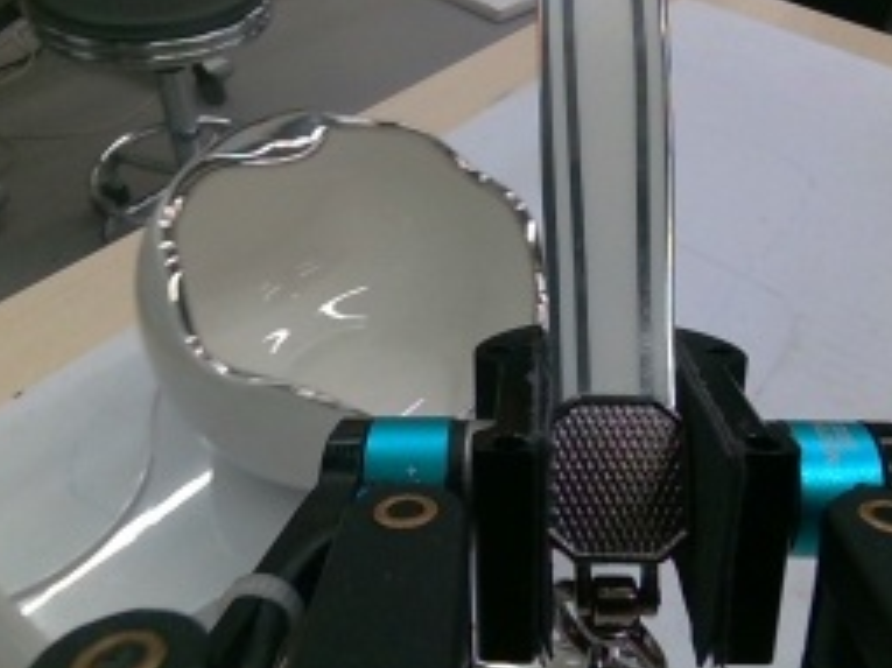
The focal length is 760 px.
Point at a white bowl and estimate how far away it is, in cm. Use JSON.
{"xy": [341, 260], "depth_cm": 29.5}
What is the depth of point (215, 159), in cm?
23.0
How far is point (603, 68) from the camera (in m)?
0.09
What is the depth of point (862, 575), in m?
0.06
